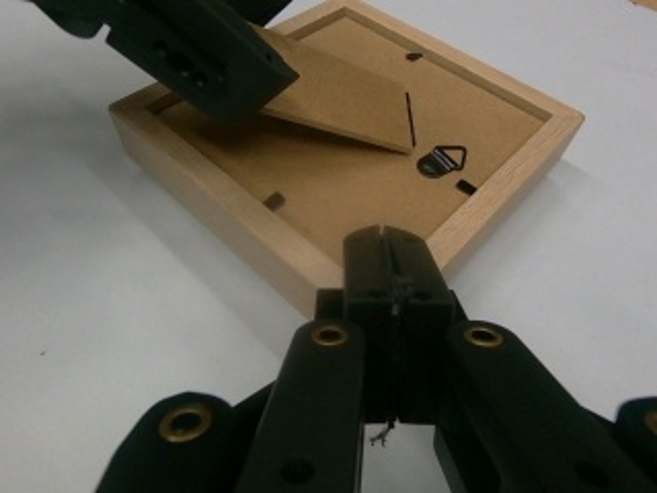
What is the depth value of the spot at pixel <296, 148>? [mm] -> 148 millimetres
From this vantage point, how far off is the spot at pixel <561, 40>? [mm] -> 245 millimetres
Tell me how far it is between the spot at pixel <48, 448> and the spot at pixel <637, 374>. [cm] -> 17.0 centimetres
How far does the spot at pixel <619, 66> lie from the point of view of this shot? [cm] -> 23.2 centimetres
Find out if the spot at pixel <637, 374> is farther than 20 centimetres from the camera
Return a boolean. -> false
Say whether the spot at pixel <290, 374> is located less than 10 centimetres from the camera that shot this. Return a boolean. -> true
